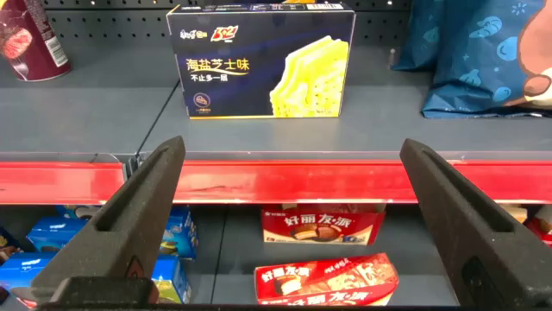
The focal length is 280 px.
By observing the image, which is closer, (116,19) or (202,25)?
(202,25)

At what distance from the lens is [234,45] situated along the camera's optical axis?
249mm

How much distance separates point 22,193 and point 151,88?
17.5cm

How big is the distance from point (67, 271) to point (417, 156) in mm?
117

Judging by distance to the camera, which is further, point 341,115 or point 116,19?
point 116,19

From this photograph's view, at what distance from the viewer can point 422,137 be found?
261 millimetres

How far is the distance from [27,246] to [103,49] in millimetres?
411

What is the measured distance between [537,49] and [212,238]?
1.996 ft

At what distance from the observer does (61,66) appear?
1.279 ft

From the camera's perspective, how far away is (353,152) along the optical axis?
24.8 cm

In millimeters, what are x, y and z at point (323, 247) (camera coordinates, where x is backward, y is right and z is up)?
(-624, 107, -205)

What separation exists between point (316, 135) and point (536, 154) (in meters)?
0.190

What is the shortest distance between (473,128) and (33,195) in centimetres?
43.1

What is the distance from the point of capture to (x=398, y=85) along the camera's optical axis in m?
0.344

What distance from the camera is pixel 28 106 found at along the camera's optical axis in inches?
12.97

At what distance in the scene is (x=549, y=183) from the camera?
0.247 metres

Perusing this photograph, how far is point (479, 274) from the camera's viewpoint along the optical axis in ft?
0.248

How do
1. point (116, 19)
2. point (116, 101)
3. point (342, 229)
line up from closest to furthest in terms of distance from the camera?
point (116, 101), point (116, 19), point (342, 229)

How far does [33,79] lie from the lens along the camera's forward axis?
1.235ft

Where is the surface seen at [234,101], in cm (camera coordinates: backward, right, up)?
(-28.3, -4.1, 5.4)

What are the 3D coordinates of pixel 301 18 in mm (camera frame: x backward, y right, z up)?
(-234, 22, 114)

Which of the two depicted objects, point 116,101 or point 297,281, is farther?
point 297,281

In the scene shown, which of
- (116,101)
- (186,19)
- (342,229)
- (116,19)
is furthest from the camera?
(342,229)
